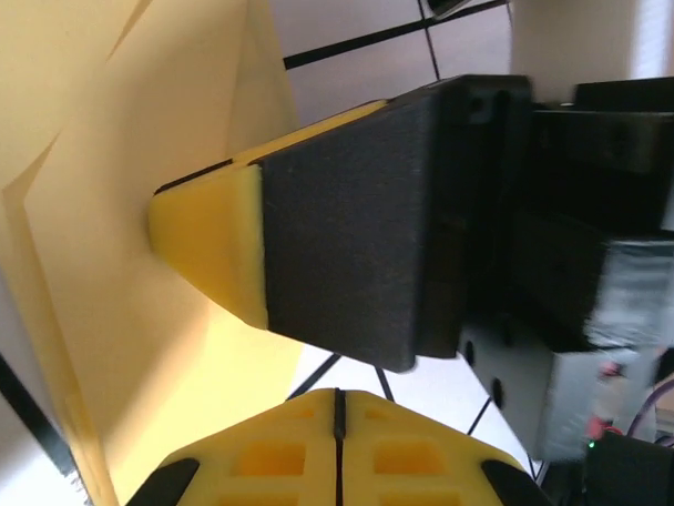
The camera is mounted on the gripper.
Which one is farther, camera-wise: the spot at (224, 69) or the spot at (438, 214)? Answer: spot at (224, 69)
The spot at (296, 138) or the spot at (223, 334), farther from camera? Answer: spot at (223, 334)
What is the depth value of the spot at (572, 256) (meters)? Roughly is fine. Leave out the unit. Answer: 0.07
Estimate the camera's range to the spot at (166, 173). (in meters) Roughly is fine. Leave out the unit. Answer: 0.12
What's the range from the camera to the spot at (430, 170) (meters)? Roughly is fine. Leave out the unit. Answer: 0.08
